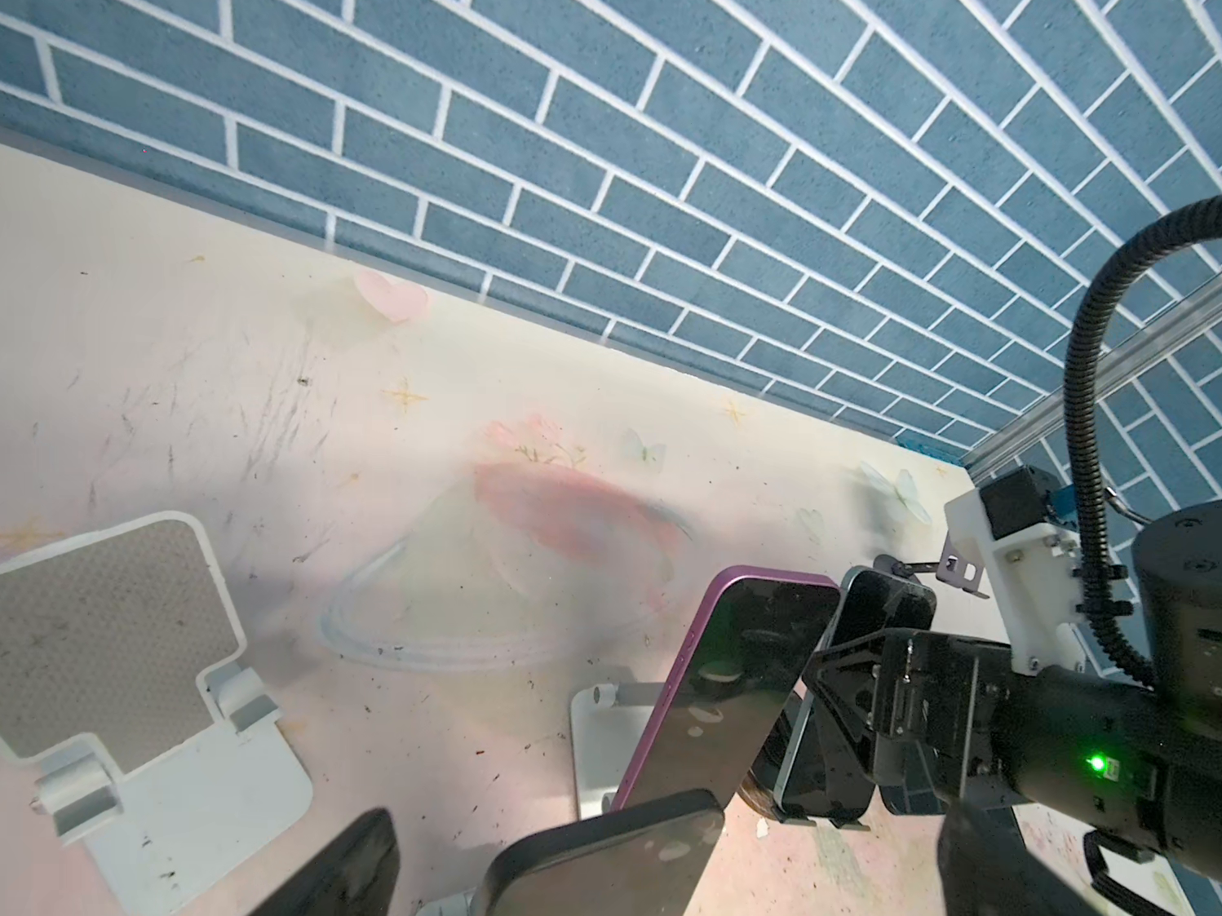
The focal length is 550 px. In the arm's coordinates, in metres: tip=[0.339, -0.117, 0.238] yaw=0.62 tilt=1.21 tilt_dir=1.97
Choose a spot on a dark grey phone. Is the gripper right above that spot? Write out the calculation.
Dark grey phone: at (606, 875)
Where the gripper would land: (548, 858)
Error right in the picture: about 0.020 m
Error up in the picture: about -0.001 m
Picture right, in the arm's axes = (cos(yaw), sin(yaw)) = (cos(0.62), sin(0.62)) = (0.814, 0.581)
Picture up, in the arm's axes = (-sin(yaw), cos(yaw)) = (-0.581, 0.814)
Move = error right * picture right + error up * picture up = 0.020 * (0.814, 0.581) + (-0.001) * (-0.581, 0.814) = (0.017, 0.011) m
Target = tip + move = (0.339, -0.117) + (0.017, 0.011) = (0.356, -0.106) m
Distance to move = sqrt(0.017^2 + 0.011^2) = 0.02025 m
Lined up (within 0.02 m)? 0.02025 >= 0.02, so no
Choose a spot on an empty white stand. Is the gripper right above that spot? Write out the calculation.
Empty white stand: at (73, 638)
Where the gripper would land: (548, 858)
Error right in the picture: about -0.132 m
Error up in the picture: about 0.054 m
Picture right, in the arm's axes = (cos(yaw), sin(yaw)) = (cos(0.62), sin(0.62)) = (0.814, 0.581)
Picture up, in the arm's axes = (-sin(yaw), cos(yaw)) = (-0.581, 0.814)
Move = error right * picture right + error up * picture up = -0.132 * (0.814, 0.581) + 0.054 * (-0.581, 0.814) = (-0.139, -0.033) m
Target = tip + move = (0.339, -0.117) + (-0.139, -0.033) = (0.200, -0.150) m
Distance to move = sqrt((-0.139)^2 + (-0.033)^2) = 0.143 m
Lined up (within 0.02 m)? 0.143 >= 0.02, so no
